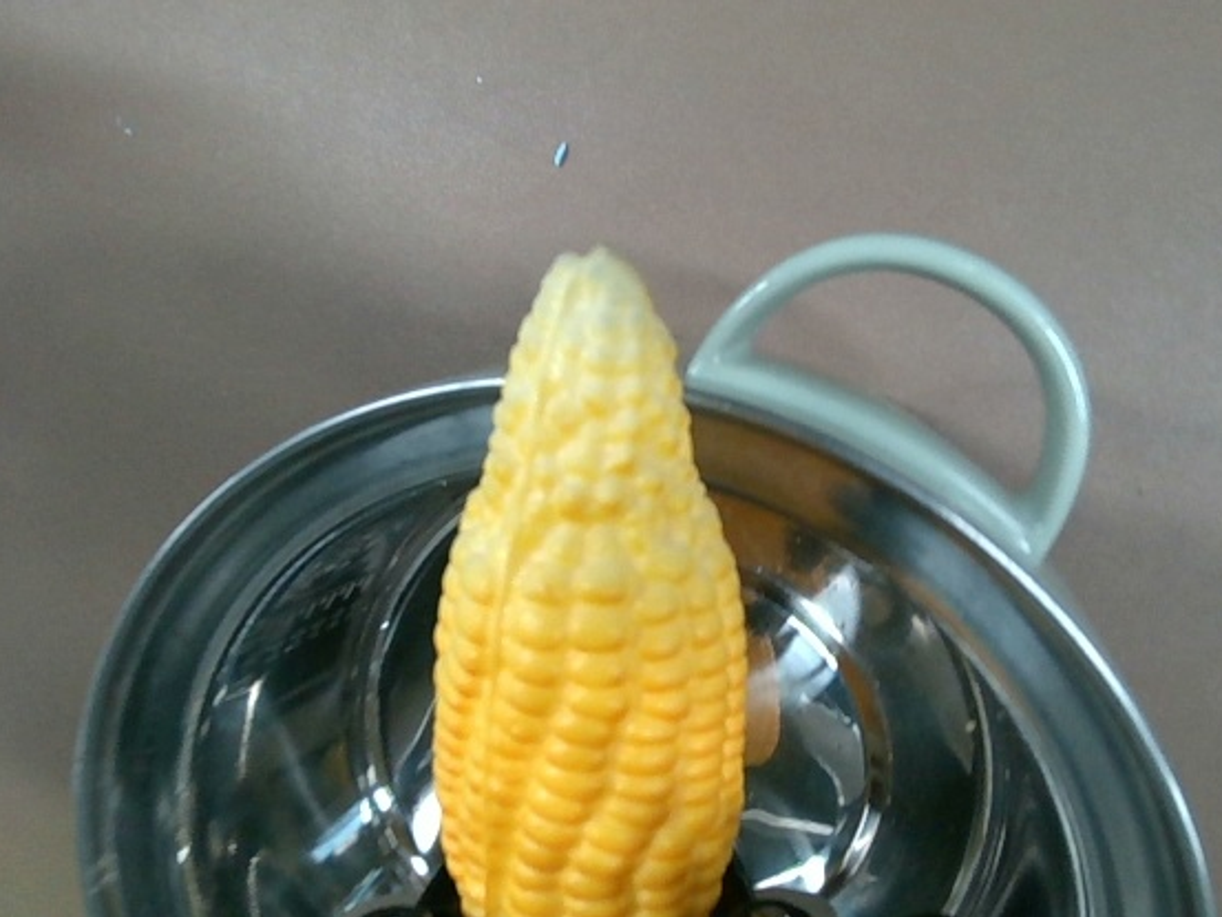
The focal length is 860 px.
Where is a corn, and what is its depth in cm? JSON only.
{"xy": [591, 624], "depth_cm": 9.8}
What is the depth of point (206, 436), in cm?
31.6
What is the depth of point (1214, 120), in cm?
23.1
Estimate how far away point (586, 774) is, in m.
0.103
